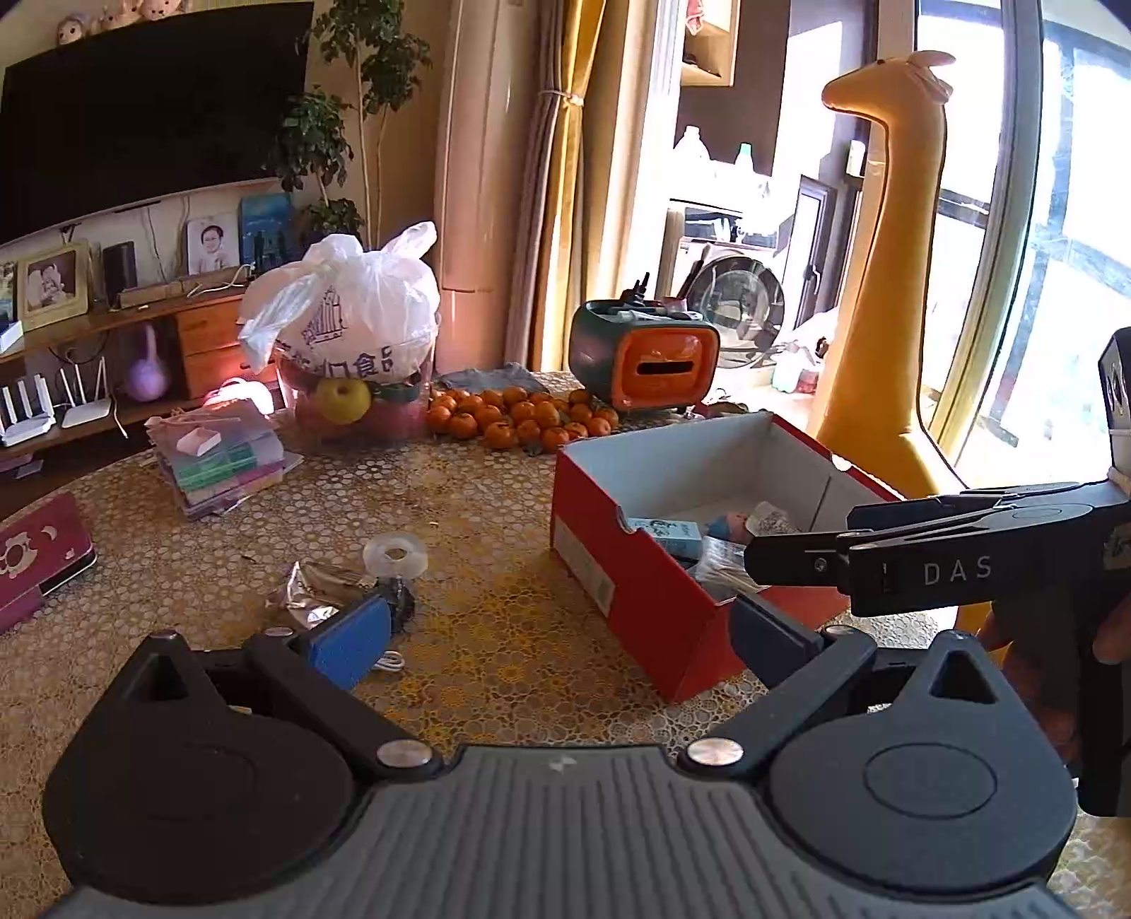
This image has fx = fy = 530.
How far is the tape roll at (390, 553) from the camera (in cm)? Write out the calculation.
Actual span ≈ 5.9 cm
Opposite edges: (362, 555), (427, 555)
Span in pixels = 427 - 362 = 65 px
Depth = focal length × actual span / span in pixels = 530 × 5.9 / 65 = 48.1 cm
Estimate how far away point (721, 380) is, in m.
2.215
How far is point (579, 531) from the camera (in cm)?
43.9
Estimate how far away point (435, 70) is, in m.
1.373
